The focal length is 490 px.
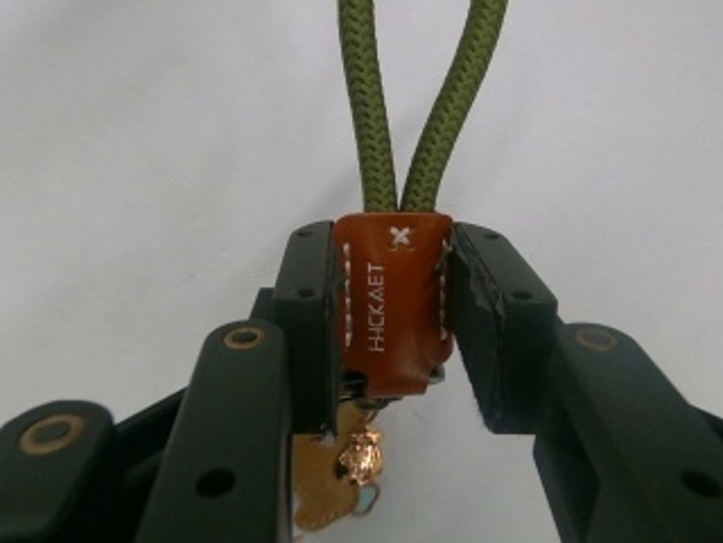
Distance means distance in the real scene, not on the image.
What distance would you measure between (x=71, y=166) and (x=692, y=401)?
230 millimetres

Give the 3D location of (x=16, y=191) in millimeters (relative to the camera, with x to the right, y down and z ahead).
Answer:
(-110, -26, 156)

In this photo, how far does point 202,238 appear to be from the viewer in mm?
162

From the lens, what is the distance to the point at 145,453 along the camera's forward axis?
0.069 m

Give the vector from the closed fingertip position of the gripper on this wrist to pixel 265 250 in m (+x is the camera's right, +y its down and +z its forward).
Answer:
(-0.037, -0.003, 0.056)

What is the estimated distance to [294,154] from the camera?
0.168 meters

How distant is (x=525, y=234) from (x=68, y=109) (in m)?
0.161

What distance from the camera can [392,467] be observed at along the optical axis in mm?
160

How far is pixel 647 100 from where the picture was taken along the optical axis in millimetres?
187

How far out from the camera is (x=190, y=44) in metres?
0.168

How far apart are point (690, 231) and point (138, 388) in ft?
0.667

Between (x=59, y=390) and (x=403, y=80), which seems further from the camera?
(x=403, y=80)

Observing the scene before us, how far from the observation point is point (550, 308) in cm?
7.5

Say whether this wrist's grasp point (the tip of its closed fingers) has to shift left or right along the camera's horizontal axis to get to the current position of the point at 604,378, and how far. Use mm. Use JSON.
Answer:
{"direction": "right", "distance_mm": 27}

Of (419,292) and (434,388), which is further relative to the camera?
(434,388)

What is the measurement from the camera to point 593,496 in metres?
0.062

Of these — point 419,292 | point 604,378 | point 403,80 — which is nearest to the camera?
point 604,378

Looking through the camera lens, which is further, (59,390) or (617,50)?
(617,50)

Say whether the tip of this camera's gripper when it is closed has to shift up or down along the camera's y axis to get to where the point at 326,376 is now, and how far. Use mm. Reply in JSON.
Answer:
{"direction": "down", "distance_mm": 21}

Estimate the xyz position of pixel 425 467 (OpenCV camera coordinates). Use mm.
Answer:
(21, 65, 162)

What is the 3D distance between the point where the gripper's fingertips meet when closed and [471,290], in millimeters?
26

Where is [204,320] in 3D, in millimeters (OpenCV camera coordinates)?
(-51, 16, 159)

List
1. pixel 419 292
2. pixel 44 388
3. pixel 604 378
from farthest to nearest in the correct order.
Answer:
pixel 44 388, pixel 419 292, pixel 604 378

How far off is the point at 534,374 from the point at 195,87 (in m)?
0.146

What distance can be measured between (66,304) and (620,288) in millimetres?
189

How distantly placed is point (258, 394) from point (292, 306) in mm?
17

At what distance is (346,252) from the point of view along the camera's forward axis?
3.83 inches
